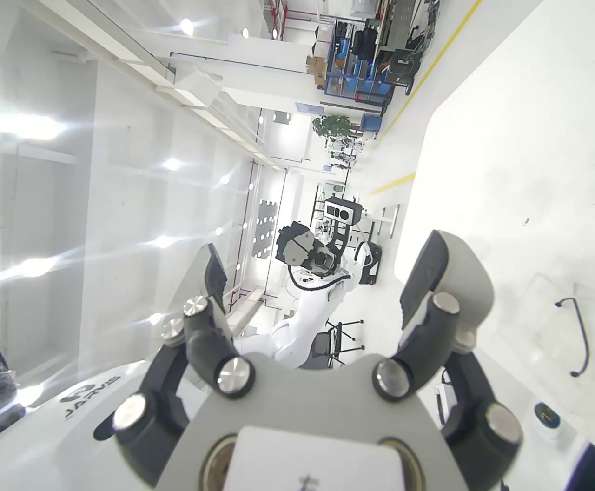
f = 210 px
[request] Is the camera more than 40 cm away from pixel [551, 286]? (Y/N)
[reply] N
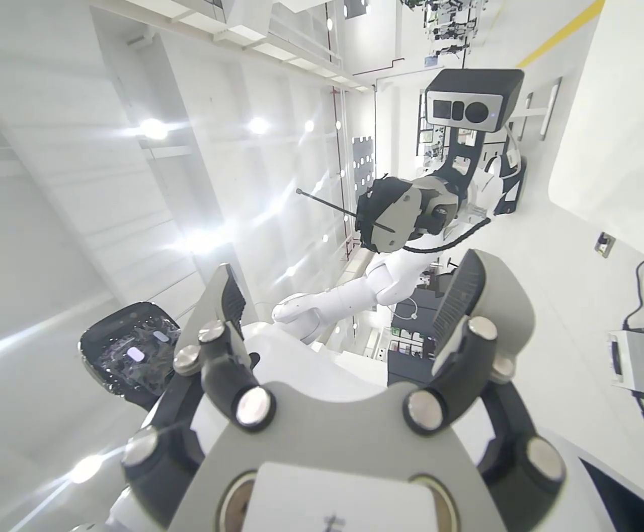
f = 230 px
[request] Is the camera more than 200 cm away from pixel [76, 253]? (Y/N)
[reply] Y
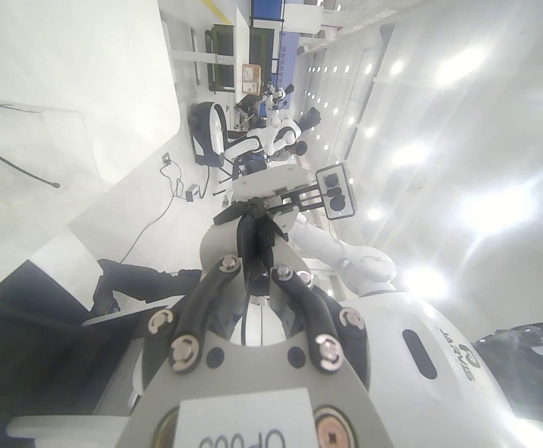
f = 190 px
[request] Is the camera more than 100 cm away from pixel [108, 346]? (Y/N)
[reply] N
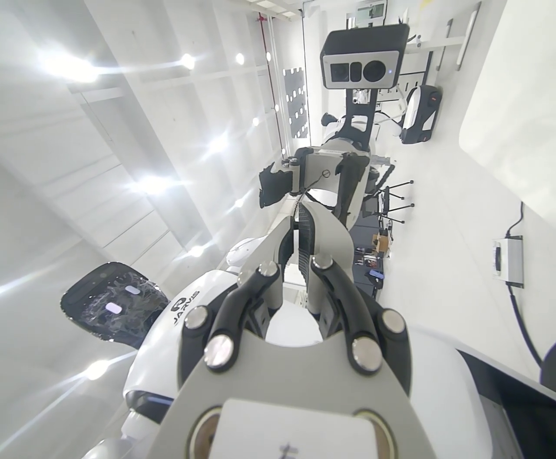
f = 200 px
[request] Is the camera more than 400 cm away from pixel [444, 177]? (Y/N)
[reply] N
